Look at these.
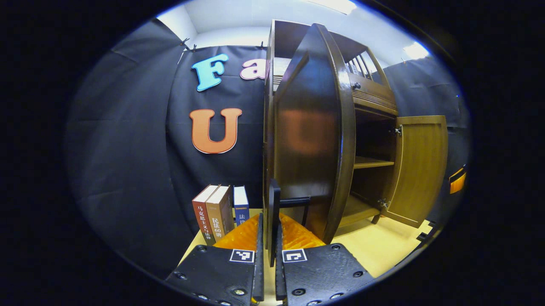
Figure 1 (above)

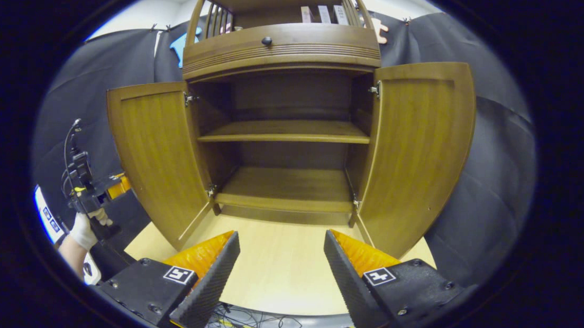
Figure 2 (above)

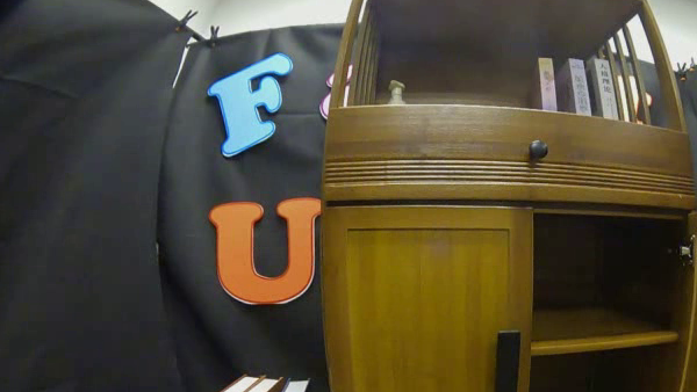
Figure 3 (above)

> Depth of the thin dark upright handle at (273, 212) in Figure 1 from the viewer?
10.7cm
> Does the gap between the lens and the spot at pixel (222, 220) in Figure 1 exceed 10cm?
Yes
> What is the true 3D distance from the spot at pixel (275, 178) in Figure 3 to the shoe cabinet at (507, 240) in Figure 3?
67.0cm
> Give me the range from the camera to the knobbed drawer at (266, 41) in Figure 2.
32.4cm
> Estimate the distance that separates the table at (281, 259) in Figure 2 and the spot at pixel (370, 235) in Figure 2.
29.2cm
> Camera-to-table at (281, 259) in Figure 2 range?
45.7cm
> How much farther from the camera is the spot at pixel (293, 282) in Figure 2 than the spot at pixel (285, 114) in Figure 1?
12.2cm
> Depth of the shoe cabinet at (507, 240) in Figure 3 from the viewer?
42.7cm
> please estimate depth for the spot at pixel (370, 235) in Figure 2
43.1cm
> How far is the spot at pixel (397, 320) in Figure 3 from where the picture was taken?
43.1cm
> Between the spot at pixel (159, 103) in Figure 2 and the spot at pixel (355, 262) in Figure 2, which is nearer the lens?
The spot at pixel (355, 262) in Figure 2
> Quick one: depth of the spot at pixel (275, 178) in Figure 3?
96.3cm
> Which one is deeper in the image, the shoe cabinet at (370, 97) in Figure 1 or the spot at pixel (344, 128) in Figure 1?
The shoe cabinet at (370, 97) in Figure 1
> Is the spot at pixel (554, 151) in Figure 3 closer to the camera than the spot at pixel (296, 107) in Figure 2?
Yes
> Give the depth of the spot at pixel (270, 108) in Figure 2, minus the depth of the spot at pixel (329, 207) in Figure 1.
61.8cm
